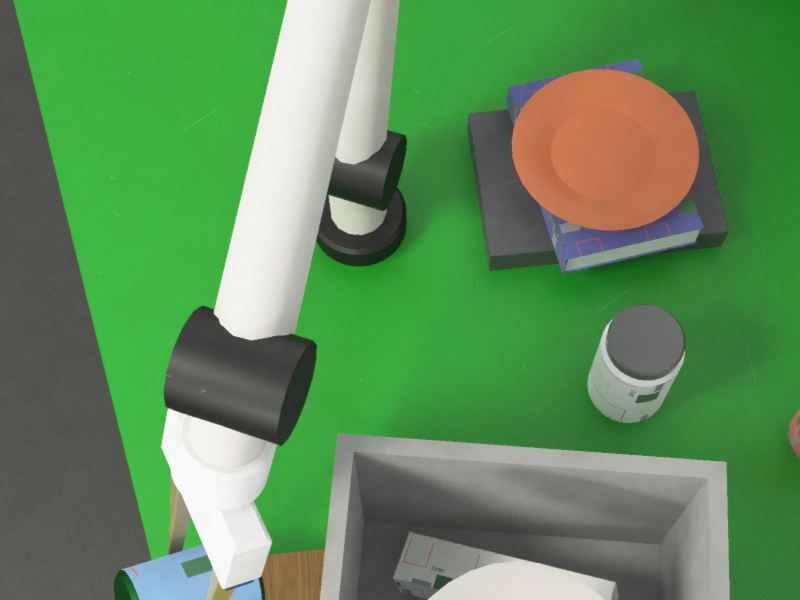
How big is the depth gap between the surface at x=32, y=561 and the plate located at x=605, y=149?
1) 0.86 metres
2) 0.52 metres
1) 0.86 metres
The jar located at x=636, y=363 — depth?
1) 1.11 metres
2) 3.38 metres
3) 1.94 metres
4) 5.88 metres
1) 1.11 metres
Under 3 metres from the camera, the surface at x=415, y=321?
1) No
2) Yes
2) Yes
Is the surface at x=24, y=553 at less than 4.6 metres from the camera?
1) No
2) Yes
2) Yes
Could you figure out which of the surface at x=501, y=468 and the surface at x=156, y=221 is farther away?
1) the surface at x=501, y=468
2) the surface at x=156, y=221
2) the surface at x=156, y=221
